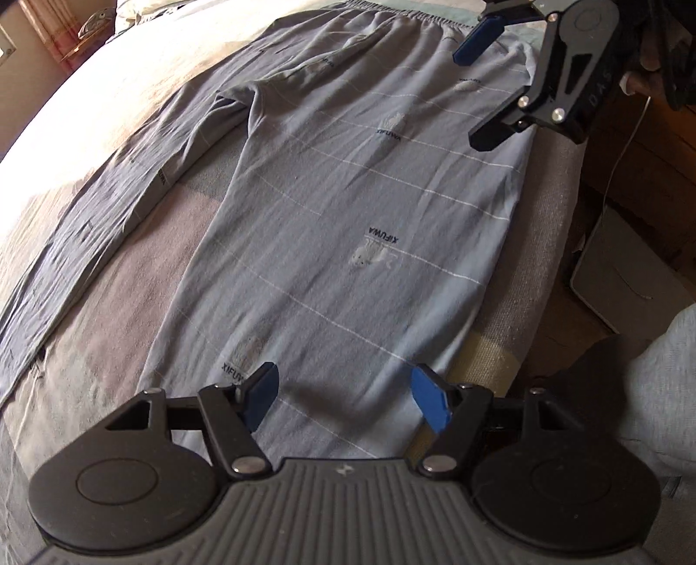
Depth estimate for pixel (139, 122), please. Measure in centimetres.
30.6
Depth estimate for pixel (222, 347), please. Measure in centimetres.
17.9
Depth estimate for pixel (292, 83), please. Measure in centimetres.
24.4
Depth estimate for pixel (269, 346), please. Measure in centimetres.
17.5
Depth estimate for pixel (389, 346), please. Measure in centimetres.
16.8
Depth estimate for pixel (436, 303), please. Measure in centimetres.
17.1
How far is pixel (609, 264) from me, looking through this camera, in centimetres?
60.2
